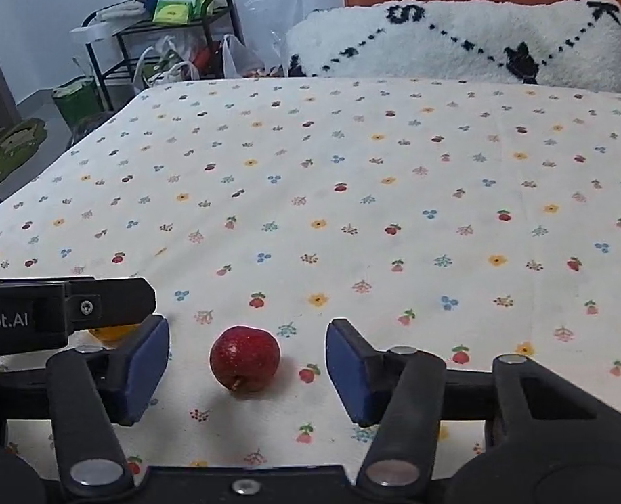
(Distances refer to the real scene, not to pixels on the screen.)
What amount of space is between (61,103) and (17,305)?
2101mm

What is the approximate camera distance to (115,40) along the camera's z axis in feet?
5.949

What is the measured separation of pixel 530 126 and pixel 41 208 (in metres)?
0.321

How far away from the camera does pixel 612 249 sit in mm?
205

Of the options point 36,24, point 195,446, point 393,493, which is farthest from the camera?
point 36,24

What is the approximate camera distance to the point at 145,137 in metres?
0.351

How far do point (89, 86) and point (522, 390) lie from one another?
7.230 ft

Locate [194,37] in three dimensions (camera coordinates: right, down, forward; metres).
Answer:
(-0.416, -0.791, 1.709)

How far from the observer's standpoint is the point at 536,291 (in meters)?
0.196

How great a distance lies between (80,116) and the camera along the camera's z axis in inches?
76.41

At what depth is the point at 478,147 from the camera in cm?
28.0

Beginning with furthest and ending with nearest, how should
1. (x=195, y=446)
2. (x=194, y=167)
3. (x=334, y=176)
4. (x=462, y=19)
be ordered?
1. (x=462, y=19)
2. (x=194, y=167)
3. (x=334, y=176)
4. (x=195, y=446)

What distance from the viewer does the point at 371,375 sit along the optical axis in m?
0.100

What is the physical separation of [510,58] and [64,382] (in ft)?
2.120

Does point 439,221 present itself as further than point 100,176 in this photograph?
No

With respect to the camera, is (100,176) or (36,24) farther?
(36,24)

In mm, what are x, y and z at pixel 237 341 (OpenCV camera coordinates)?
(-25, 32, 176)

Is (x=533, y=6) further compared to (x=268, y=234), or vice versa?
(x=533, y=6)

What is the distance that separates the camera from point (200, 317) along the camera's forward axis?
21.3 cm

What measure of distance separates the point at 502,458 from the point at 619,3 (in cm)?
72.4

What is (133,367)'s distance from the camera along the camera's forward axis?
94 millimetres

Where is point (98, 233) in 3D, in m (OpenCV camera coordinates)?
(-0.119, -0.009, 0.268)

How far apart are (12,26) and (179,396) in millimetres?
2768
